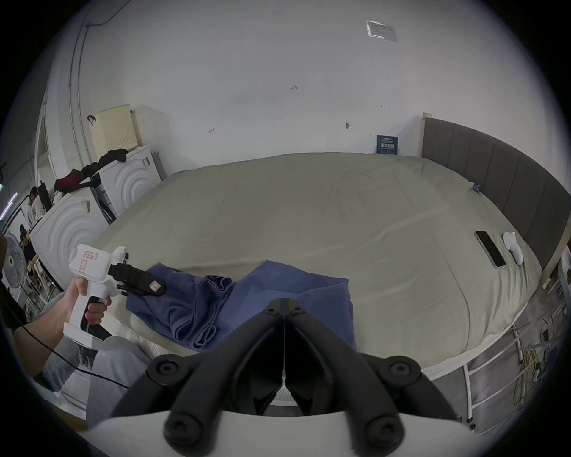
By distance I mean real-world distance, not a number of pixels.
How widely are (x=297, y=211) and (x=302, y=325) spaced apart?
41.2 cm

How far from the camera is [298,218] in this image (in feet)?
1.48

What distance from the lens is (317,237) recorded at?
1.258ft

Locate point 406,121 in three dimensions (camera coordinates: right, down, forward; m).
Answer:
(0.875, -0.771, 0.846)

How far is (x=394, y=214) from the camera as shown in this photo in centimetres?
41.1

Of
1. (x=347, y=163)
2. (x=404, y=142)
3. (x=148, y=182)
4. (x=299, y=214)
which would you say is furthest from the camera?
(x=148, y=182)

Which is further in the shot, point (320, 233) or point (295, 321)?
point (320, 233)

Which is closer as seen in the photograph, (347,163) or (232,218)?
(232,218)

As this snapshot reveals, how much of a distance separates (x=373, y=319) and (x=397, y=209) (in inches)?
13.81

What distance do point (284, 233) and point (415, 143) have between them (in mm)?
1292

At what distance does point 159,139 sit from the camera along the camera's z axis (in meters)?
1.10

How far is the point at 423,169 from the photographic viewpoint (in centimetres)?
64.6

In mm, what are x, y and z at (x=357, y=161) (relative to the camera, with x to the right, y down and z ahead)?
(383, -360, 806)

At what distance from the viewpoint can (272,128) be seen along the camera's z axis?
1.04 metres

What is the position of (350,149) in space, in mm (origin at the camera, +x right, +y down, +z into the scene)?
(460, -565, 1065)

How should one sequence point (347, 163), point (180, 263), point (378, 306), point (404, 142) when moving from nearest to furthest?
point (378, 306), point (180, 263), point (347, 163), point (404, 142)

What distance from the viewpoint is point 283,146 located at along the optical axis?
1.11 meters

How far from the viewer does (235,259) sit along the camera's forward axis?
0.36 metres

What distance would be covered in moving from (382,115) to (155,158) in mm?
1970

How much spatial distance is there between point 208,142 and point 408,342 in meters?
1.50

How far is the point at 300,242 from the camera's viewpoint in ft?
1.24

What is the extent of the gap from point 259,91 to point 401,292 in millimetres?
1273

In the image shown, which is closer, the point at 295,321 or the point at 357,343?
the point at 295,321
